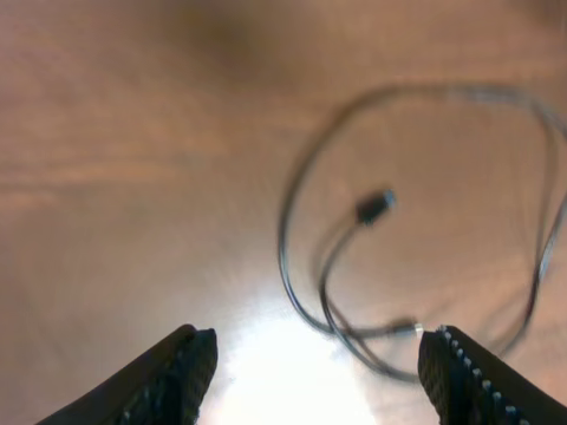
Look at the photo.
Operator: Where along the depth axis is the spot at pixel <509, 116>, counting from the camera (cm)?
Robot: It's about 34.5 centimeters away.
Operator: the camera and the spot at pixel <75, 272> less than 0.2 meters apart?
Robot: nope
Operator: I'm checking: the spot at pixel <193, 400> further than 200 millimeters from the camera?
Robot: nope
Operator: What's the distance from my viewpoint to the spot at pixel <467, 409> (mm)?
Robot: It's roughly 75 millimeters from the lens.
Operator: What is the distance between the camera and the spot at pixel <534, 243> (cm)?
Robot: The camera is 34.8 centimeters from the spot at pixel <534, 243>.
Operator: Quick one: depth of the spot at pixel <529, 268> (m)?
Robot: 0.348 meters.
